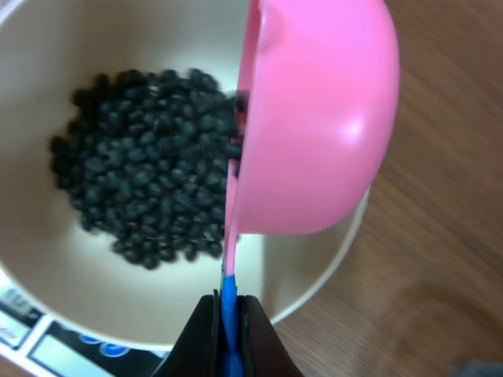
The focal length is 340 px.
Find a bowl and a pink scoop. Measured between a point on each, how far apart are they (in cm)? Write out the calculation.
Bowl: pixel (52, 42), depth ≈ 15.0 cm
Pink scoop: pixel (321, 51), depth ≈ 7.8 cm
Gap in the image plane ≈ 10.6 cm
Depth gap = 15.0 − 7.8 = 7.2 cm
Straight-line distance = √(gap in the image plane² + depth gap²) = √(10.6² + 7.2²) = 12.8 cm
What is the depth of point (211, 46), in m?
0.188
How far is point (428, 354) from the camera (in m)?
0.261
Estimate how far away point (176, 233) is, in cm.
19.1
